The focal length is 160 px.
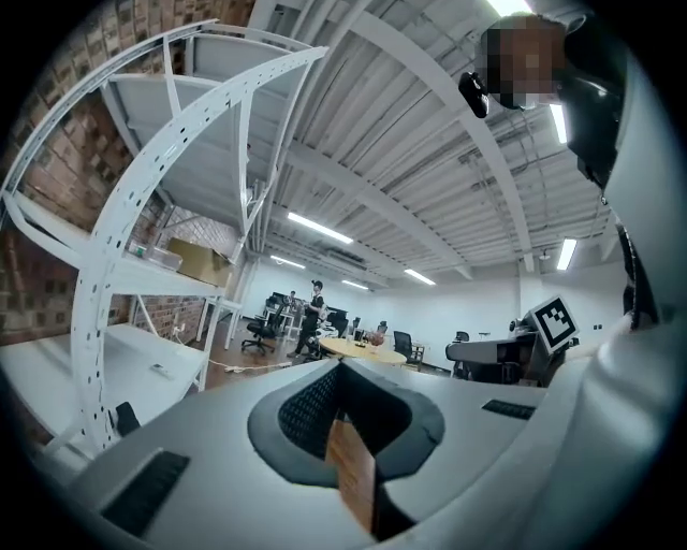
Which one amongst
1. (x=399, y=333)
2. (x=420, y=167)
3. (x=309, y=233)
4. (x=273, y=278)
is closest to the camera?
(x=420, y=167)

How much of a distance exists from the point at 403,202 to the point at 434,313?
11.095ft

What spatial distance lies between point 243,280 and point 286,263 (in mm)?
1579

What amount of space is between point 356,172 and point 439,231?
196.3 cm

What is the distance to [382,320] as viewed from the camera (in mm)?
5466

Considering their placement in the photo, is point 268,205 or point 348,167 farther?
point 268,205

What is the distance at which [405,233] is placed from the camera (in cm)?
322.9

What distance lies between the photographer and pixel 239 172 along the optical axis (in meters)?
0.44

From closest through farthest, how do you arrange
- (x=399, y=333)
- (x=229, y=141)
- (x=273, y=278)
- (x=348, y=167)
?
(x=229, y=141) → (x=348, y=167) → (x=399, y=333) → (x=273, y=278)

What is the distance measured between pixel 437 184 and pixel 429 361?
14.037 feet

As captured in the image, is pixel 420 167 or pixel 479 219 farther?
pixel 479 219

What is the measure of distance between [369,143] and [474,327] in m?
4.39

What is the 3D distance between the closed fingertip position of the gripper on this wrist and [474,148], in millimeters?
2316

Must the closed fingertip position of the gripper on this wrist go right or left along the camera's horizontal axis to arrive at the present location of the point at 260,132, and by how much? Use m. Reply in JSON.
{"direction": "left", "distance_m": 0.477}

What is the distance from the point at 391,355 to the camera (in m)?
1.58

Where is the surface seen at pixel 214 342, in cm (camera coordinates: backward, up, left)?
(-228.7, -123.7, 228.6)

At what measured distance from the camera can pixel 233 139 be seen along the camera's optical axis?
31.1cm

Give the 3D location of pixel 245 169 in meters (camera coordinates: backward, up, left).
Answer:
(-0.475, 0.370, 0.355)

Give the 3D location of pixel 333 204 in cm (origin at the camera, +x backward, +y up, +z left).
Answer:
(-292.3, 126.7, 20.3)

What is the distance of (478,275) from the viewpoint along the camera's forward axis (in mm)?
3607

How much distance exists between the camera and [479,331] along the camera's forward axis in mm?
3116

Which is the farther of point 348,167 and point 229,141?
point 348,167

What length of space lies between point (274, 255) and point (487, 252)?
583.6 cm

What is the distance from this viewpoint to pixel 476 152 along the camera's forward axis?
1.27 meters

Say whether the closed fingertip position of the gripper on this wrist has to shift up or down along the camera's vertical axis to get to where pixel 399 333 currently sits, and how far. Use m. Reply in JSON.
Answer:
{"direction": "down", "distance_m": 1.226}

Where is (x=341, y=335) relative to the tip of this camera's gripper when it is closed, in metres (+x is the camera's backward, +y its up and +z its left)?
(-2.795, -1.132, 0.049)

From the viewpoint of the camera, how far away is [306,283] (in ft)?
18.08
